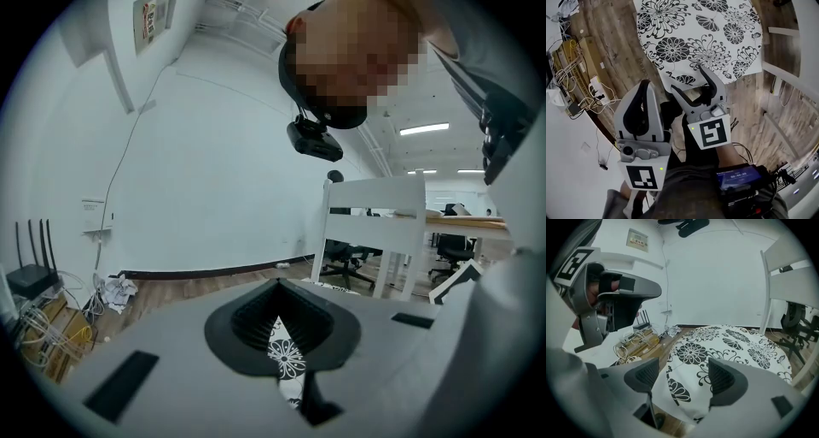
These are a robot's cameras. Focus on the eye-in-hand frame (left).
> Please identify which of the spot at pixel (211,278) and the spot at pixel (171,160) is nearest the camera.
The spot at pixel (171,160)
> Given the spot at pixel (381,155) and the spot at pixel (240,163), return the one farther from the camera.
The spot at pixel (381,155)
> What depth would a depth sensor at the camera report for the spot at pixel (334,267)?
131.2 cm
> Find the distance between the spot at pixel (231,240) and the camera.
117.9 cm
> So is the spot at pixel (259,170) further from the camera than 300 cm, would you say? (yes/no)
No
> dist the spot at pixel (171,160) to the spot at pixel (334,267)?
187.8 cm
